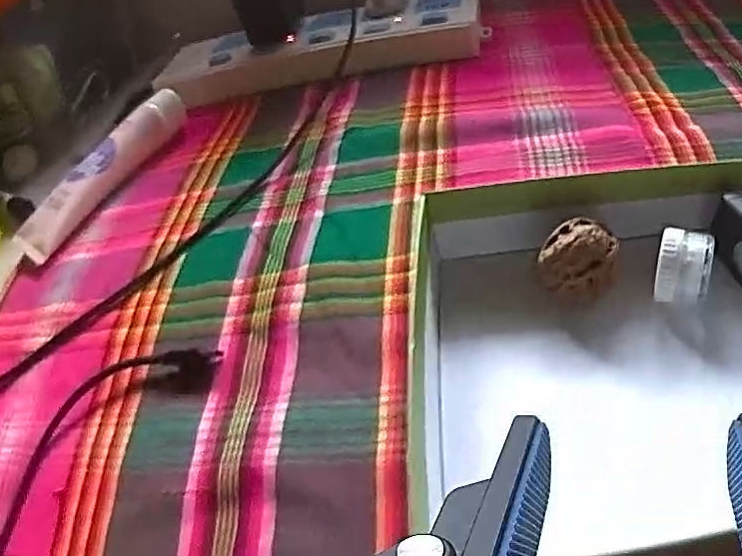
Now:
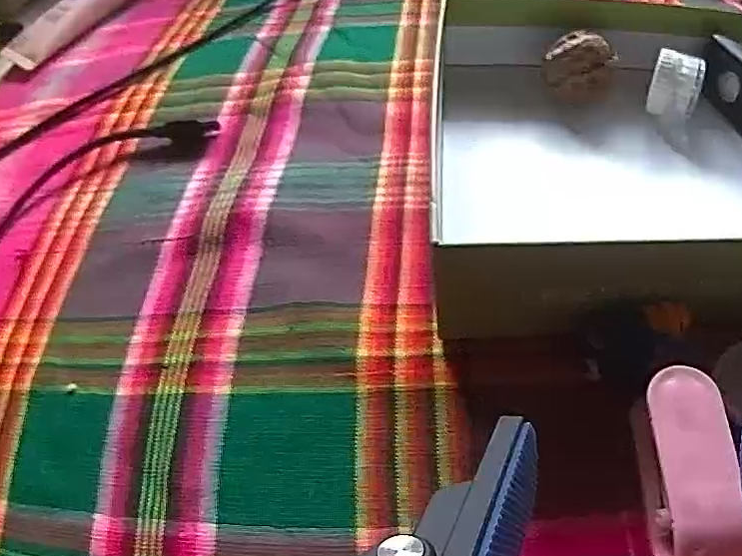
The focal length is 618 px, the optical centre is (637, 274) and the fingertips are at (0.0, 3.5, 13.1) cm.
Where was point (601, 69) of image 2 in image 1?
[599, 266]
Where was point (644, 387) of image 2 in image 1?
out of view
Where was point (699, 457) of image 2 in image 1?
out of view
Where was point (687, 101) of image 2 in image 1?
[698, 285]
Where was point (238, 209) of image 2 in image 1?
[247, 460]
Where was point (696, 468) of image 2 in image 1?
out of view
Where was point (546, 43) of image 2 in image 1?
[541, 233]
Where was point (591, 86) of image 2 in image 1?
[591, 285]
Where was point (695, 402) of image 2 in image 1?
out of view
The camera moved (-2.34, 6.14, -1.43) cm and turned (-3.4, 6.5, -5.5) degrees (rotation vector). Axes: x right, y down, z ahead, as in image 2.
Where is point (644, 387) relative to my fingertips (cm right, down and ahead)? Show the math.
In image 1: out of view, so can't triangulate
Estimated depth: about 14.8 cm
Right of the camera = (x - centre x) * depth / focal length = (644 - 637) * 14.8 / 618 = 0.2 cm
Down from the camera = (y - centre y) * depth / focal length = (387 - 274) * 14.8 / 618 = 2.7 cm
Offset = (right, down, depth) - fingertips = (0.2, 2.7, 14.8) - (0.0, 3.5, 13.1) = (0.2, -0.8, 1.7) cm
Would closing now pinch that exact spot? no
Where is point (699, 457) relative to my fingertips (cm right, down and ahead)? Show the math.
In image 1: out of view, so can't triangulate
Estimated depth: about 12.7 cm
Right of the camera = (x - centre x) * depth / focal length = (699 - 637) * 12.7 / 618 = 1.3 cm
Down from the camera = (y - centre y) * depth / focal length = (457 - 274) * 12.7 / 618 = 3.8 cm
Offset = (right, down, depth) - fingertips = (1.3, 3.8, 12.7) - (0.0, 3.5, 13.1) = (1.3, 0.3, -0.4) cm
Would closing now pinch that exact spot? yes
